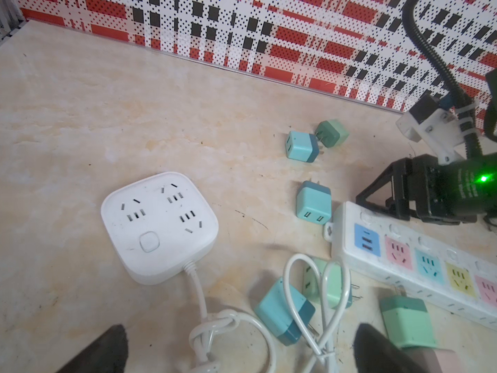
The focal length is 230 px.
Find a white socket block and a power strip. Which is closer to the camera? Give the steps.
White socket block: at (157, 215), depth ≈ 23.4 cm
Power strip: at (486, 293), depth ≈ 28.5 cm
Compare the depths: 23.4 < 28.5
Answer: white socket block
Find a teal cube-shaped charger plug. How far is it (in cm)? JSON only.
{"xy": [407, 321], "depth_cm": 23.9}
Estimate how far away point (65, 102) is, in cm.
32.5
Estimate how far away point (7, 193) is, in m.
0.240
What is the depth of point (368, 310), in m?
0.268
